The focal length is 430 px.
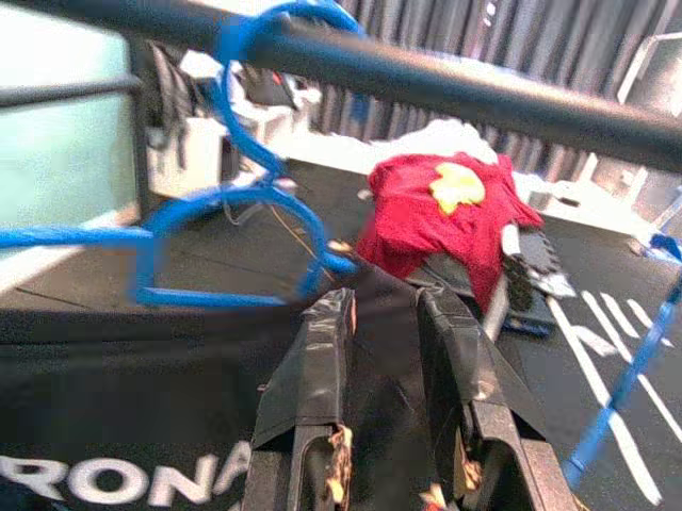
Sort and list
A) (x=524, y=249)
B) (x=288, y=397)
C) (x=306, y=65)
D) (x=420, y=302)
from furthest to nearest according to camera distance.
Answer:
1. (x=524, y=249)
2. (x=306, y=65)
3. (x=420, y=302)
4. (x=288, y=397)

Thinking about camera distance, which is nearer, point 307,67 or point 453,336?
point 453,336

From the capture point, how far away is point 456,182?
1422 mm

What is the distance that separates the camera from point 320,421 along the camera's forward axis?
0.210ft

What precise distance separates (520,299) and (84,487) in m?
1.111

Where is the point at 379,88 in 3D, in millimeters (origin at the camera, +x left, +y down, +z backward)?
(-13, -54, -145)

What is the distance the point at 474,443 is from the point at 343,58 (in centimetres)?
12.1

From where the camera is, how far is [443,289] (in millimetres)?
106

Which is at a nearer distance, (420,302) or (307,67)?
(420,302)

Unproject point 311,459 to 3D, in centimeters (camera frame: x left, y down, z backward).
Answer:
(0.4, 3.0, -6.1)

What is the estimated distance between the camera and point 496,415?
0.065 m

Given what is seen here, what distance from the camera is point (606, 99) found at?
14.2cm

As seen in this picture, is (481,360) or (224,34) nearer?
(481,360)

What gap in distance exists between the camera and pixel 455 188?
139.7 cm

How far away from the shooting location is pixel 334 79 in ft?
0.482

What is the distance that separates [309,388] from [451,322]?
0.100 feet

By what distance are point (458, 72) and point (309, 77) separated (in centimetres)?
5.0

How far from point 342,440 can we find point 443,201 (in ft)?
4.391

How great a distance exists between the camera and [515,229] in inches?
48.46

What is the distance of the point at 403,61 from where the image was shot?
14.0 cm

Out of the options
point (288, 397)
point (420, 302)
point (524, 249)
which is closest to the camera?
point (288, 397)

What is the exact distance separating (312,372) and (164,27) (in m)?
0.134

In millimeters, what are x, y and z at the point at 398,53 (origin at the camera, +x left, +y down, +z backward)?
(-18, -64, -141)
